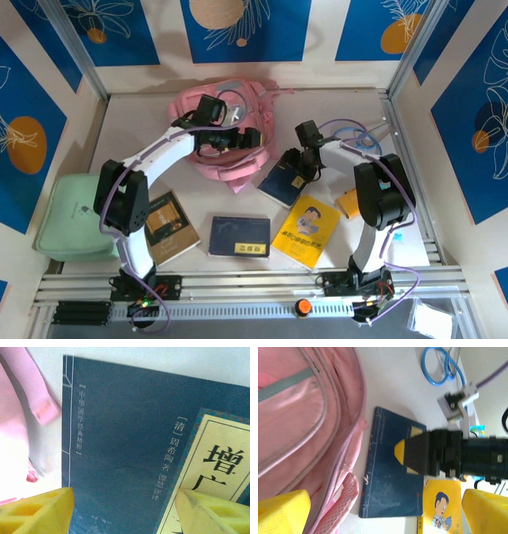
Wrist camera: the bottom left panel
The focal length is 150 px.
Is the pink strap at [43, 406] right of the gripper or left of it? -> left
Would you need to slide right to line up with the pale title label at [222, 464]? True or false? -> true
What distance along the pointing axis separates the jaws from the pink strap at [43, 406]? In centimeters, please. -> roughly 4.6 centimeters
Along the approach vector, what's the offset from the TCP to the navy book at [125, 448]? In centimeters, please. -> roughly 1.3 centimeters
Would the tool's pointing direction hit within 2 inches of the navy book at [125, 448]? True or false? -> true
